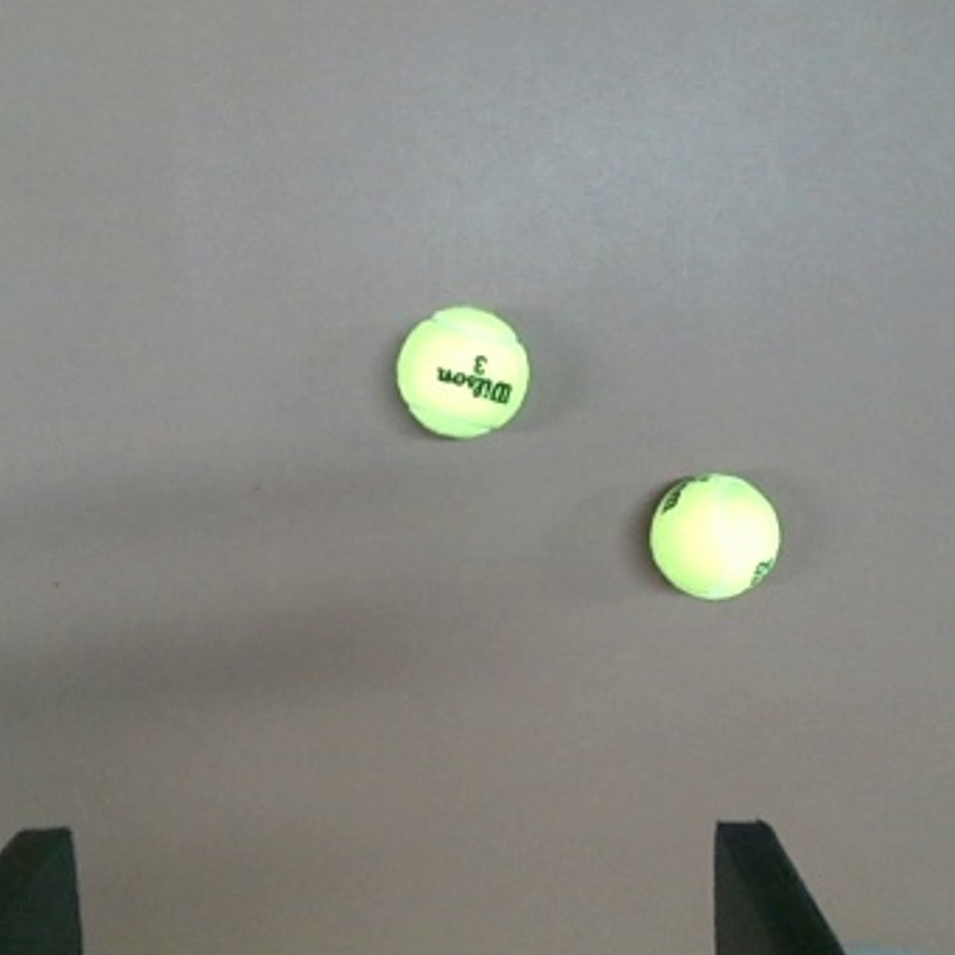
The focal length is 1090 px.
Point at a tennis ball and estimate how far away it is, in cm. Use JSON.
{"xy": [466, 368], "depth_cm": 54.9}
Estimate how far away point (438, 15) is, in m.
0.584
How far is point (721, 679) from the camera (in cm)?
64.0
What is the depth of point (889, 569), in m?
0.633
